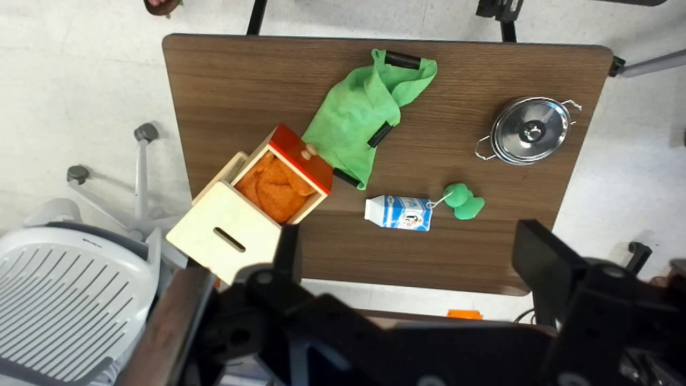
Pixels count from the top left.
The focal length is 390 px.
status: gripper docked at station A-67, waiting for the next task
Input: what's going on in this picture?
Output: it's a view from above of a brown table holding a wooden box with a drawer, a green cloth, a small carton, a green object and a lidded metal pot, with a pale chair off to the side.
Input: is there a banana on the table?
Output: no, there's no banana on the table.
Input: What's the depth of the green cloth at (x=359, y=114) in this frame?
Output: 58.0 cm
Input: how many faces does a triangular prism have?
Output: a triangular prism has five faces.
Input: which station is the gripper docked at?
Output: it's docked at station A-67.
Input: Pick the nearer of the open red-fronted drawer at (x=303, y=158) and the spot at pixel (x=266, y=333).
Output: the spot at pixel (x=266, y=333)
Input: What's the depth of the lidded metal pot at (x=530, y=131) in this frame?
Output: 56.3 cm
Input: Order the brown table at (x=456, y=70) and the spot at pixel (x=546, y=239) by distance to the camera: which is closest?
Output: the spot at pixel (x=546, y=239)
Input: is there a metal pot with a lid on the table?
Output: yes, there is
